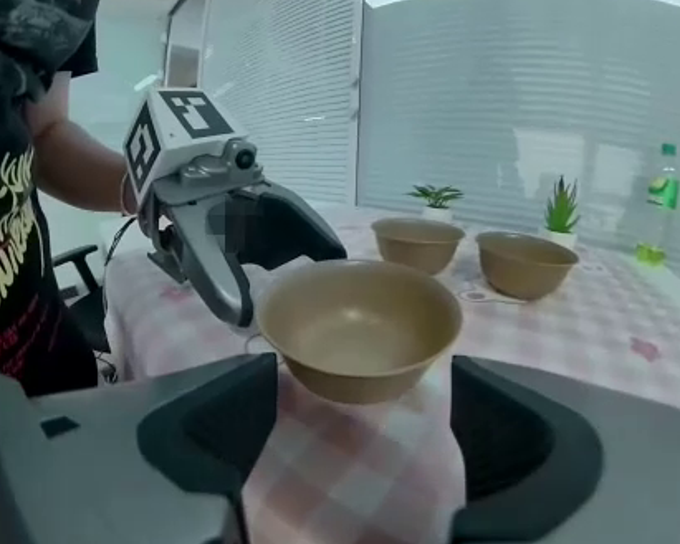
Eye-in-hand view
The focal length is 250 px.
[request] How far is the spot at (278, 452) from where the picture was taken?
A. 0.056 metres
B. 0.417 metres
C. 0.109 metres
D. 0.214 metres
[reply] C.
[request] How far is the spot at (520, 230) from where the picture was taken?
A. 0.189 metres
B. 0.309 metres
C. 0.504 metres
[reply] C.
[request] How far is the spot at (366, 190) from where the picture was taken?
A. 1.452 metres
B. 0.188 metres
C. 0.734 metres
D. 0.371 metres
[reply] C.
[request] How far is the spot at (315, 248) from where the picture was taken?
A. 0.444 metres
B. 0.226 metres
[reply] B.
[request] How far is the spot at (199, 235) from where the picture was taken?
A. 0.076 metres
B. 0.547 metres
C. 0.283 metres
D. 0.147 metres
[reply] D.
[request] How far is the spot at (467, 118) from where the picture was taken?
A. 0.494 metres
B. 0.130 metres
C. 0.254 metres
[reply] A.
